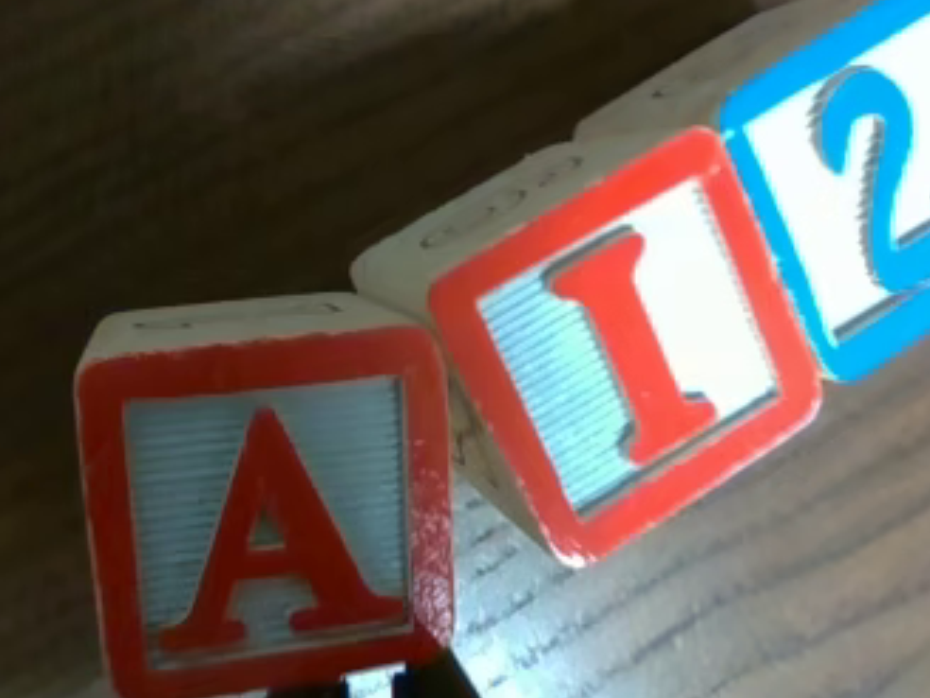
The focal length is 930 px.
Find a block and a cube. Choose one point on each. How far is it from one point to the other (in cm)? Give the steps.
Block: pixel (259, 407), depth: about 7.4 cm
Cube: pixel (877, 131), depth: about 8.4 cm
Difference across the image: about 6.1 cm
Depth difference = 8.4 - 7.4 = 1.0 cm
Straight-line distance = sqrt(difference across the image^2 + depth difference^2) = sqrt(6.1^2 + 1.0^2) = 6.2 cm
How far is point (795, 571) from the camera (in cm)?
12.6
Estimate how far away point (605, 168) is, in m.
0.08
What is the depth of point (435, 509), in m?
0.08
